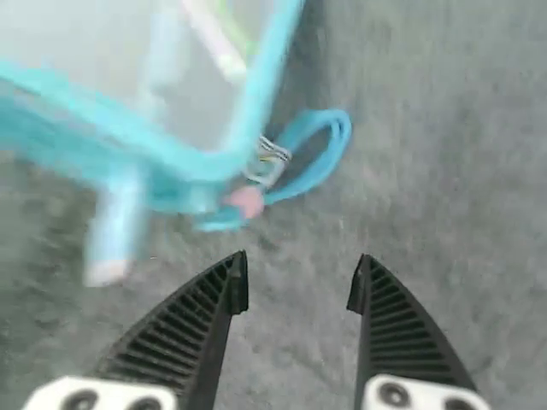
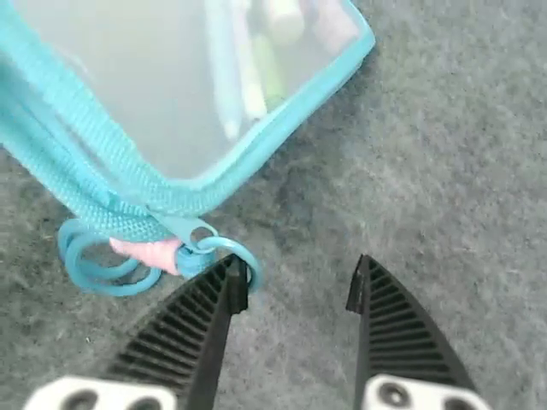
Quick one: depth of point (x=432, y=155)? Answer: about 0.245 m
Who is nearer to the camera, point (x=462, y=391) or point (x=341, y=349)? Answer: point (x=462, y=391)
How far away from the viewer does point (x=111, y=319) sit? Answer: about 0.201 m
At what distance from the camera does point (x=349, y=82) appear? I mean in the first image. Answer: about 0.257 m
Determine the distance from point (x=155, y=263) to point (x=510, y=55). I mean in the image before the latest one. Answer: about 0.279 m
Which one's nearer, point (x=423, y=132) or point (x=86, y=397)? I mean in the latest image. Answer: point (x=86, y=397)
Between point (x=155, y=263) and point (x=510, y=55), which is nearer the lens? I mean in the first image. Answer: point (x=155, y=263)
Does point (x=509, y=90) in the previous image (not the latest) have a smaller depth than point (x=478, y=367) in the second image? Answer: no
